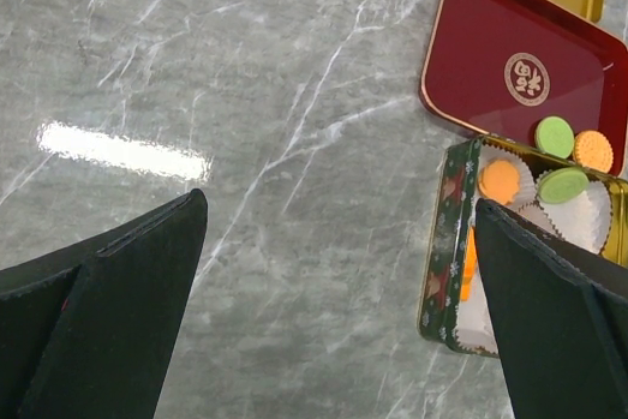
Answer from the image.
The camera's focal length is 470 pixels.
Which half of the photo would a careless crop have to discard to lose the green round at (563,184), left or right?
right
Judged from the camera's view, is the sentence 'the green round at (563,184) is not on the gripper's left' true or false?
true
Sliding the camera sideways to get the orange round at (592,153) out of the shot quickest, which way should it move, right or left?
left
